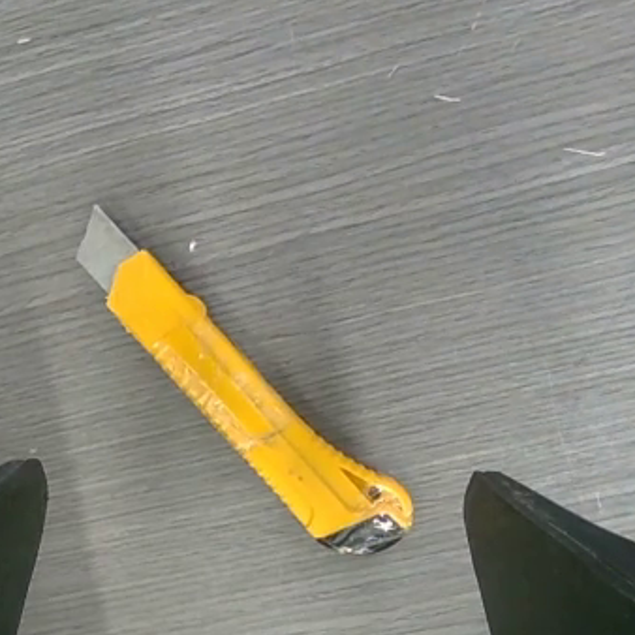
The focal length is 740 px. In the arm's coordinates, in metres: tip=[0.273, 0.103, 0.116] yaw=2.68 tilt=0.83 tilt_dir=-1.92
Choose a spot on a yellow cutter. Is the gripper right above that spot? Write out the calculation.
Yellow cutter: pixel (350, 506)
Where the gripper would land: (291, 443)
Error right in the image ≈ 0.019 m
Error up in the image ≈ -0.021 m
Image right, in the arm's axes = (cos(yaw), sin(yaw)) = (cos(2.68), sin(2.68)) = (-0.895, 0.445)
Image up, in the arm's axes = (-sin(yaw), cos(yaw)) = (-0.445, -0.895)
Move = error right × image right + error up × image up = 0.019 × (-0.895, 0.445) + (-0.021) × (-0.445, -0.895) = (-0.008, 0.027) m
Target = tip + move = (0.273, 0.103) + (-0.008, 0.027) = (0.265, 0.130) m
Distance to move = √((-0.008)² + 0.027²) = 0.028 m
Lined up (within 0.02 m)? 0.028 ≥ 0.02, so no
